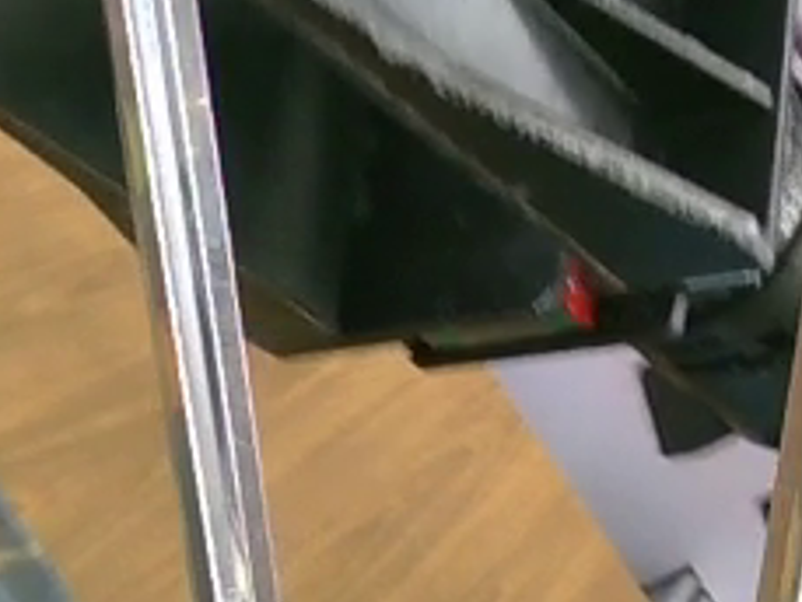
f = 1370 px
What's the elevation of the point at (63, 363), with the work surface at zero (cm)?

around 0.0 cm

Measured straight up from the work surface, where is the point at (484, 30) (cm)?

around 34.7 cm

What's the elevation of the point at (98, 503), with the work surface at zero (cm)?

around 0.0 cm

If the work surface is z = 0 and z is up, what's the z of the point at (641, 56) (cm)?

around 35.4 cm

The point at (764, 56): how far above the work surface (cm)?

around 36.4 cm

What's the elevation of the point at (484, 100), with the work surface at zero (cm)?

around 34.3 cm

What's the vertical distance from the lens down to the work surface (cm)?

around 40.1 cm

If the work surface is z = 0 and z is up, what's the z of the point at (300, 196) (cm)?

around 29.6 cm

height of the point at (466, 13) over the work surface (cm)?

around 34.7 cm

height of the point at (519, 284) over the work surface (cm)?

around 31.7 cm

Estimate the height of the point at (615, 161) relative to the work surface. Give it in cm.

around 34.7 cm

